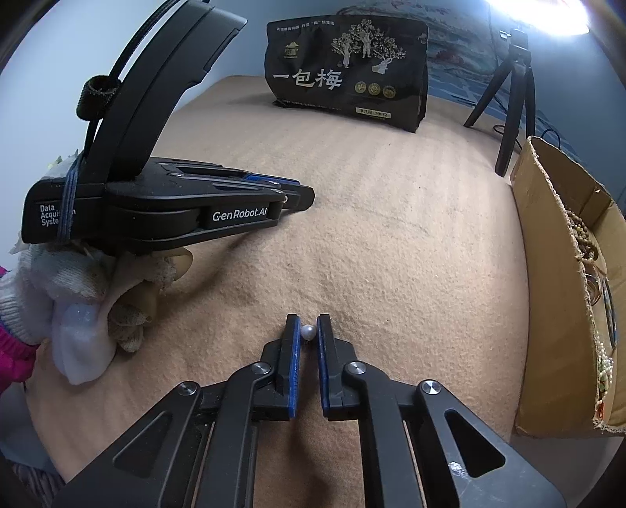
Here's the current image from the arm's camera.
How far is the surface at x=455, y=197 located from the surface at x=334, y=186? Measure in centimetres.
Straight line: 10.7 cm.
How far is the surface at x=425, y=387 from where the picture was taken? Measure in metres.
Around 0.063 m.
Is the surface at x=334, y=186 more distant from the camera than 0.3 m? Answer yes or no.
No
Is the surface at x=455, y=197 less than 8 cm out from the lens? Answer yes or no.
No
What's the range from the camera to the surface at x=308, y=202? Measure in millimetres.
172 mm from the camera.
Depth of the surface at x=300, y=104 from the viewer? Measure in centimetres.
Around 30.4 cm.
